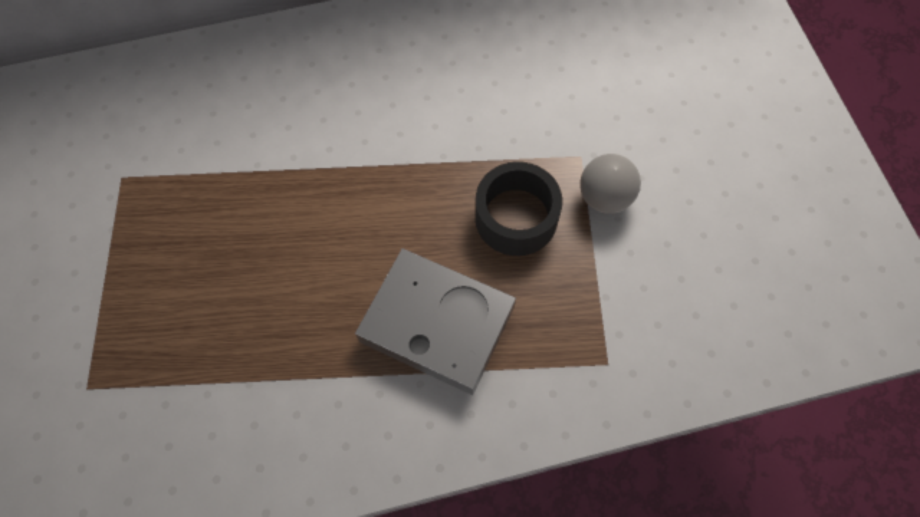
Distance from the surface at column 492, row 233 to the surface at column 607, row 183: 140 millimeters
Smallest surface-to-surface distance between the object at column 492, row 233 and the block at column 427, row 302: 55 millimeters
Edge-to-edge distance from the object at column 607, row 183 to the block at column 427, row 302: 146 millimeters
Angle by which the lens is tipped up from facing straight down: 23 degrees
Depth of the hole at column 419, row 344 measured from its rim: 16 millimeters
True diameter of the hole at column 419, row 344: 23 millimeters
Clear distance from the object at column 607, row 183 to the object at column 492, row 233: 27 millimeters
